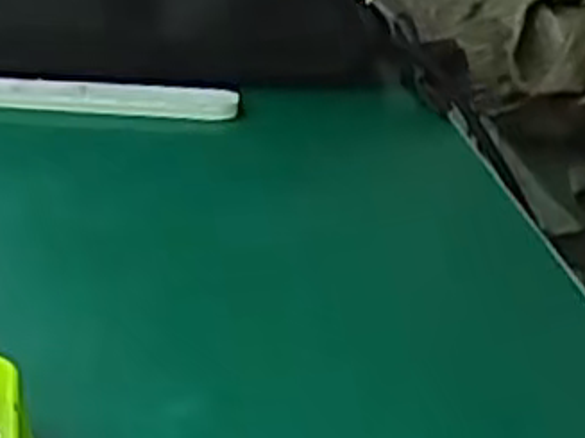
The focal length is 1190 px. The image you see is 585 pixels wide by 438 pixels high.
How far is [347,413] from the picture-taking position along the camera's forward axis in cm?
37.4

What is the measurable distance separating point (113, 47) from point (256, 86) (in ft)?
0.242

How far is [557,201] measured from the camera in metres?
1.540

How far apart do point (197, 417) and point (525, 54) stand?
1149 mm

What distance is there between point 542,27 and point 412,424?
3.821ft

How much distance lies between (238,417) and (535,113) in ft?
3.702

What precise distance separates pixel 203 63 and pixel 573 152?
98.6cm

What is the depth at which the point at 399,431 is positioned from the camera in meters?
0.366

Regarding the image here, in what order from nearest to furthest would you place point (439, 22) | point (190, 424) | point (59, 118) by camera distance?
point (190, 424), point (59, 118), point (439, 22)

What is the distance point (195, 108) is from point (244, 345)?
174mm

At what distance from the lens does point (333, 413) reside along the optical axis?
0.373m

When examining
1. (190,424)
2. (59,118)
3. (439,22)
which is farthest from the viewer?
(439,22)

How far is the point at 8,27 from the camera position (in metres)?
0.568

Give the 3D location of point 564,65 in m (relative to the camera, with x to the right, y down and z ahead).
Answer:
(0.320, -0.183, 1.442)

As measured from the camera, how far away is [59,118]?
0.559 meters

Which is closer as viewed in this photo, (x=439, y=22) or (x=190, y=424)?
(x=190, y=424)

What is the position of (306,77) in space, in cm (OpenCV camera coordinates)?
(0.7, -6.9, 58.4)

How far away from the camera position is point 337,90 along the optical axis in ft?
1.955

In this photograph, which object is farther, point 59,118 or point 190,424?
point 59,118

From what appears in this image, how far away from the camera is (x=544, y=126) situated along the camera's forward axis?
146.2cm

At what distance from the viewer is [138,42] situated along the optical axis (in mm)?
577

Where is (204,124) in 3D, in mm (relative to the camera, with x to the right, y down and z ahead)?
(-41, -44, 552)
